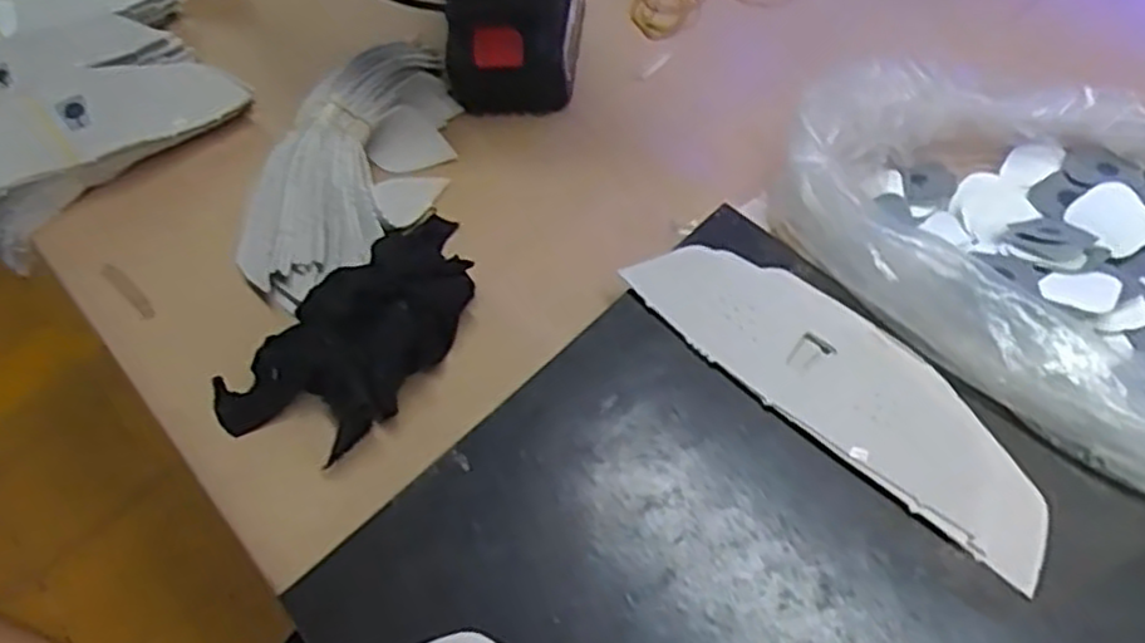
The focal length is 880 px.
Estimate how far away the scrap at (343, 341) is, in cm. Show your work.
Opposite edges: (230, 435), (459, 225)
Physical size ≈ 16.5 cm
Size in the image = √((459 - 230)² + (435 - 225)²) = 311 px
Distance from the camera = focal length × physical size / size in the image = 880 × 16.5 / 311 = 46.7 cm
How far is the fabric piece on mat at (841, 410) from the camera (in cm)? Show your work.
Opposite edges: (623, 269), (1040, 577)
Physical size ≈ 24.9 cm
Size in the image = √((1040 - 623)² + (577 - 269)²) = 518 px
Distance from the camera = focal length × physical size / size in the image = 880 × 24.9 / 518 = 42.3 cm
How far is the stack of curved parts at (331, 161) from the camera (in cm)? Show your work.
Opposite edges: (442, 62), (237, 267)
Physical size ≈ 17.6 cm
Size in the image = √((442 - 237)² + (267 - 62)²) = 290 px
Distance from the camera = focal length × physical size / size in the image = 880 × 17.6 / 290 = 53.4 cm
